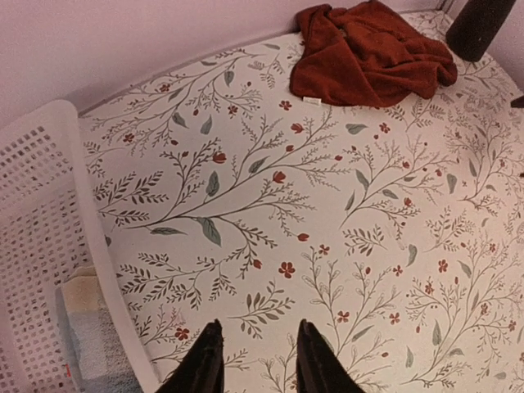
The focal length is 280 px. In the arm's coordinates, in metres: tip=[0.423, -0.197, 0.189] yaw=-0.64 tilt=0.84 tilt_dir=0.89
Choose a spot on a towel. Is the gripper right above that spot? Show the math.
Towel: at (364, 57)
Going straight down, the gripper lands at: (251, 315)
Offset right in the picture ≈ 0.164 m
Offset up in the picture ≈ 0.342 m
Picture right, in the arm's axes = (cos(yaw), sin(yaw)) = (cos(-0.64), sin(-0.64)) = (0.802, -0.597)
Picture up, in the arm's axes = (-sin(yaw), cos(yaw)) = (0.597, 0.802)
Move = offset right × picture right + offset up × picture up = 0.164 × (0.802, -0.597) + 0.342 × (0.597, 0.802) = (0.336, 0.176) m
New position = tip + move = (0.423, -0.197) + (0.336, 0.176) = (0.759, -0.021) m
Length of the move = √(0.336² + 0.176²) = 0.379 m
Lined up (within 0.02 m)? 0.379 ≥ 0.02, so no
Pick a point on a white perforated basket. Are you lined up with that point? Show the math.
White perforated basket: at (51, 235)
Going straight down, the gripper lands at: (251, 315)
Offset right in the picture ≈ -0.250 m
Offset up in the picture ≈ 0.069 m
Picture right, in the arm's axes = (cos(yaw), sin(yaw)) = (cos(-0.64), sin(-0.64)) = (0.802, -0.597)
Picture up, in the arm's axes = (-sin(yaw), cos(yaw)) = (0.597, 0.802)
Move = offset right × picture right + offset up × picture up = -0.250 × (0.802, -0.597) + 0.069 × (0.597, 0.802) = (-0.159, 0.205) m
New position = tip + move = (0.423, -0.197) + (-0.159, 0.205) = (0.264, 0.008) m
Length of the move = √((-0.159)² + 0.205²) = 0.259 m
Lined up (within 0.02 m)? 0.259 ≥ 0.02, so no
